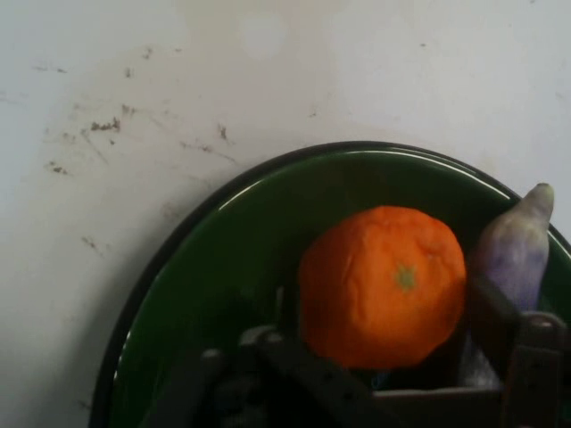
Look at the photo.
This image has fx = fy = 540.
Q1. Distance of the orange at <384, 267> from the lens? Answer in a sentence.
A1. From where the picture was taken, the orange at <384, 267> is about 19.3 centimetres away.

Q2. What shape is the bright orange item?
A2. Roughly round

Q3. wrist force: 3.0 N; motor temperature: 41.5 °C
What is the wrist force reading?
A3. 3.0 N

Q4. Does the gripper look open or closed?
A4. It looks open

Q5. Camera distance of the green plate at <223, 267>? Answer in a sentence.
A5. The z-distance from the camera to the green plate at <223, 267> is 21.1 centimetres.

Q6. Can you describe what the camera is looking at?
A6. A dark green dish with a dark rim sits on a white surface that has some brownish marks and scuffs. In the dish are a bright orange fruit and a pale purple and whitish item with a narrow tip. Dark parts of what looks like the gripper reach in from the bottom of the view.

